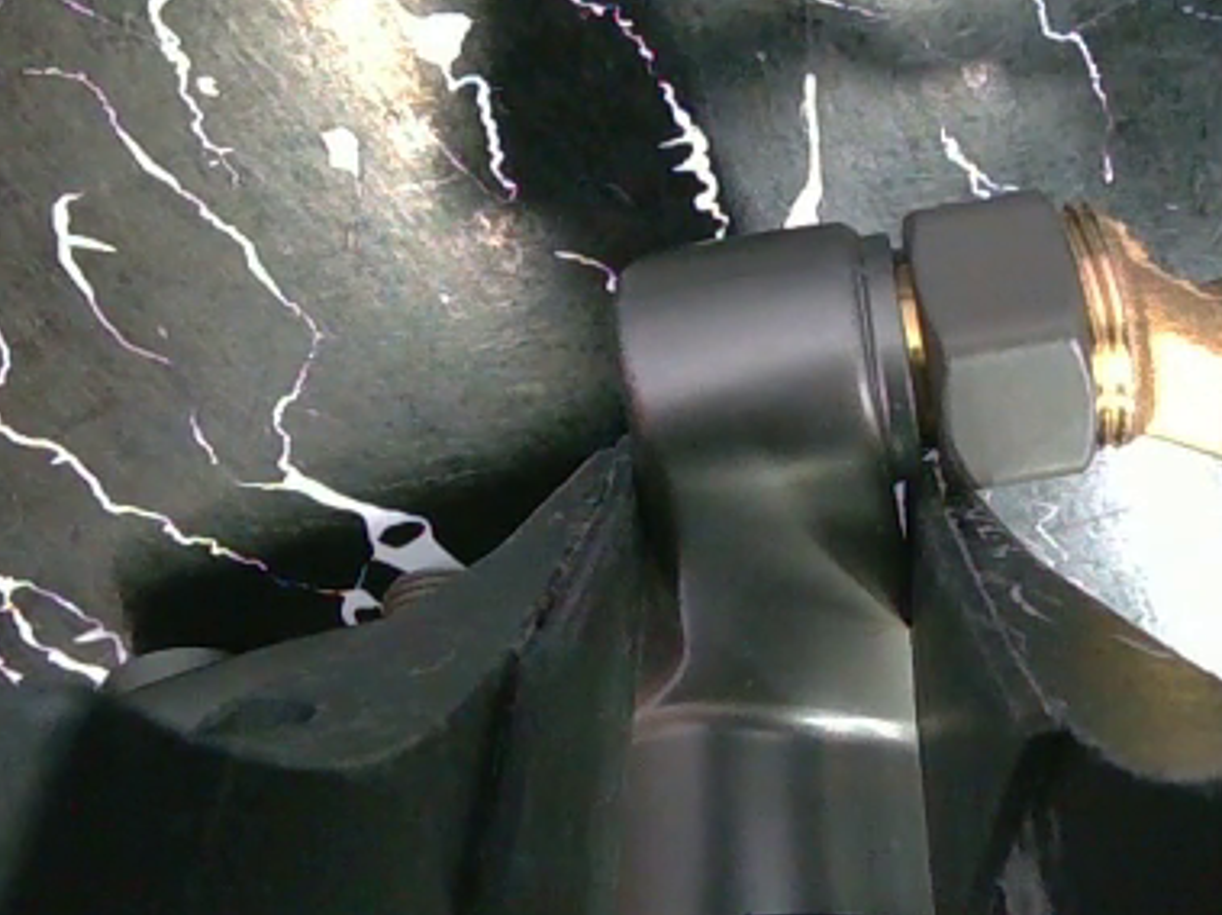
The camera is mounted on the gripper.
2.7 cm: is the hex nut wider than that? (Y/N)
N
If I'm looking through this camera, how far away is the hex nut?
Approx. 12 cm
